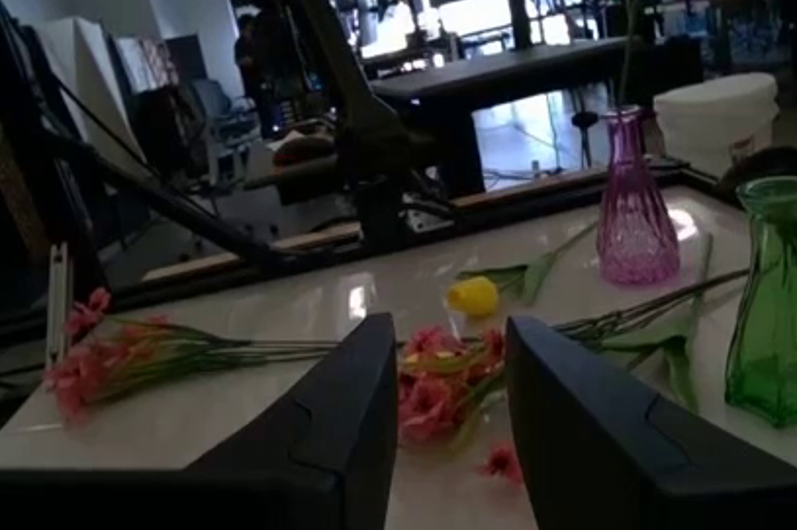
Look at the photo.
<question>With respect to the gripper, is the green vase at column 788, row 362 located on the left or on the right?
A) left
B) right</question>
<answer>B)</answer>
<question>gripper pushed 30 cm where it points... still short of the green vase at column 788, row 362?
A) Yes
B) No</question>
<answer>B)</answer>
<question>In image space from the wrist cam, does the gripper go up or down toward the green vase at column 788, row 362?
A) up
B) down</question>
<answer>B)</answer>
